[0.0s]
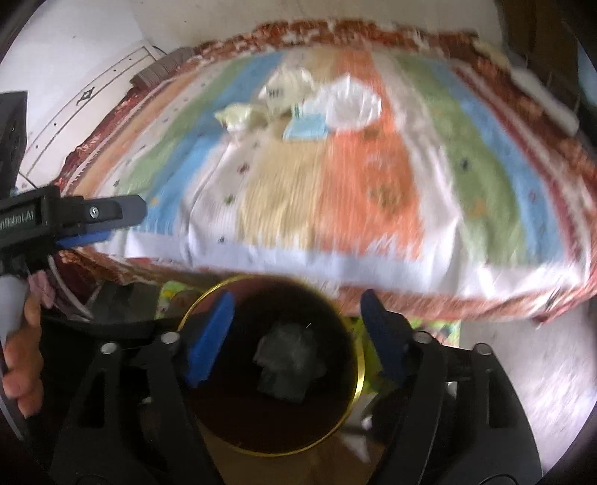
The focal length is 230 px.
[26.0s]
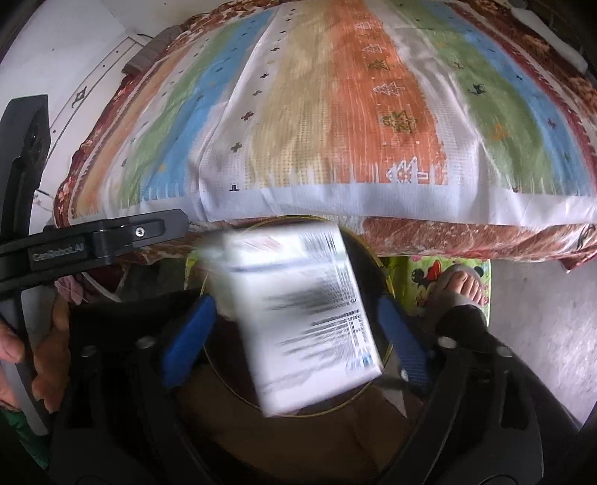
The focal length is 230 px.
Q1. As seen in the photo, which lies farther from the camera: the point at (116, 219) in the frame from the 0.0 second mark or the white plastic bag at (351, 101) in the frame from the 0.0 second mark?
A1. the white plastic bag at (351, 101) in the frame from the 0.0 second mark

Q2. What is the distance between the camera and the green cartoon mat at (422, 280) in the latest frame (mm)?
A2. around 430 millimetres

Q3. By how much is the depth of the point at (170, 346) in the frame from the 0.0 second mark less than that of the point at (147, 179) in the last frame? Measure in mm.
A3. 245 millimetres

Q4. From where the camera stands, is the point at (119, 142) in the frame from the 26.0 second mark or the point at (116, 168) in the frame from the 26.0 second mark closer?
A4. the point at (116, 168) in the frame from the 26.0 second mark

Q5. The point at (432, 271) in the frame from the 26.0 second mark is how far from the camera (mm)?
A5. around 424 millimetres

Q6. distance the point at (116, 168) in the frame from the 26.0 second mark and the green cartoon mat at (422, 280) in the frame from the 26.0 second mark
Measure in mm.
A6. around 728 millimetres

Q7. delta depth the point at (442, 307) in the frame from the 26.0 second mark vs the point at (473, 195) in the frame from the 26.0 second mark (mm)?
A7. around 145 millimetres

